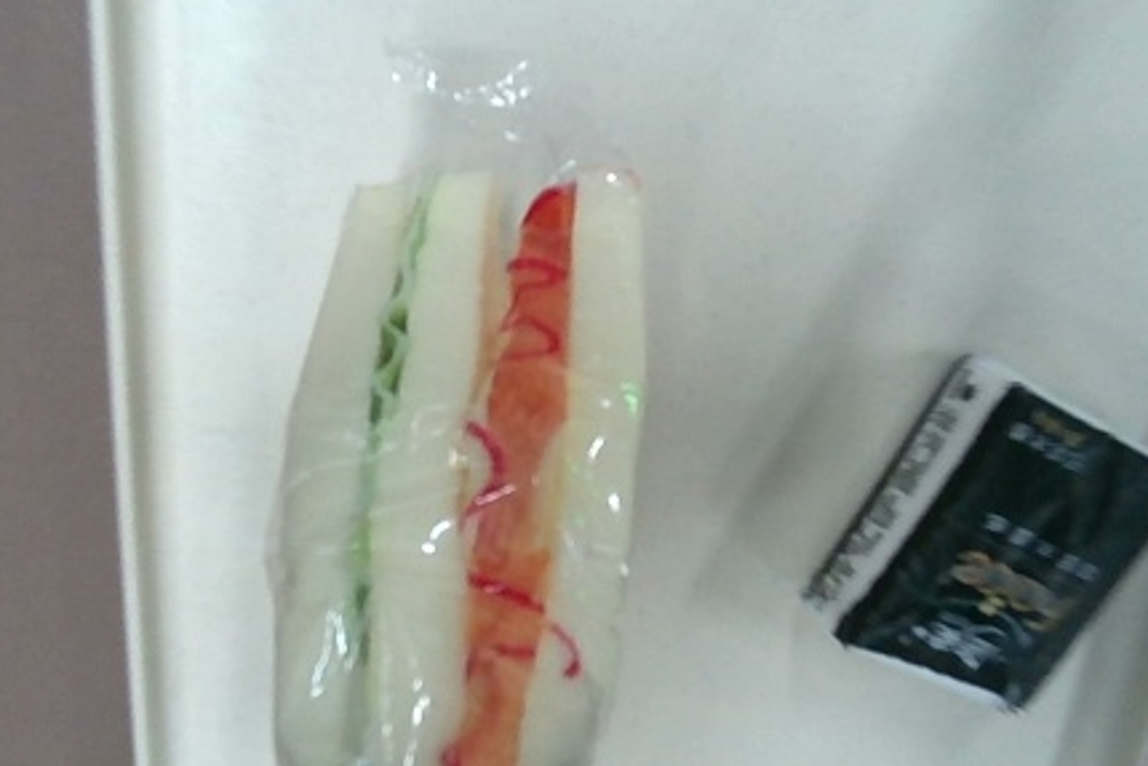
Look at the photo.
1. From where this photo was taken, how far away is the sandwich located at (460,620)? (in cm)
12.7 cm.
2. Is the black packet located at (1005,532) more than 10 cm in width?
no
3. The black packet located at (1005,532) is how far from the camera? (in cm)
It's about 22.6 cm away.
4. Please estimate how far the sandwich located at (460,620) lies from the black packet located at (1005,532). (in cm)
Around 15.2 cm.
